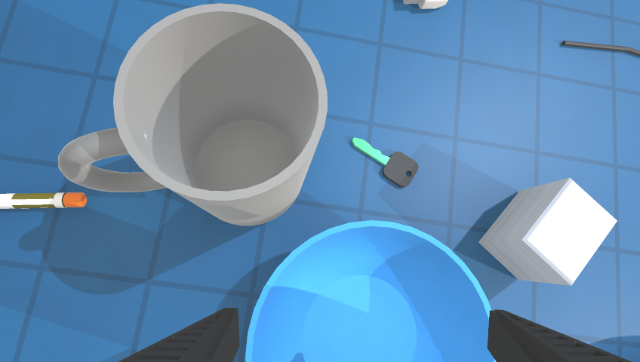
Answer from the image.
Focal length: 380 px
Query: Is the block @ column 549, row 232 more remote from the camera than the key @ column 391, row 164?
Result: Nope
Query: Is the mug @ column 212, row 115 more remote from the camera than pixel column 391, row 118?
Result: Nope
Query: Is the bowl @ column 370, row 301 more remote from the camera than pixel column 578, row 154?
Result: Nope
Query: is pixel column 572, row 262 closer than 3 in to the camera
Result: Nope
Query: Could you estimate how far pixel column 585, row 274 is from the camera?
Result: 24.4 cm
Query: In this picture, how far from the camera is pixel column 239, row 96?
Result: 19.9 cm
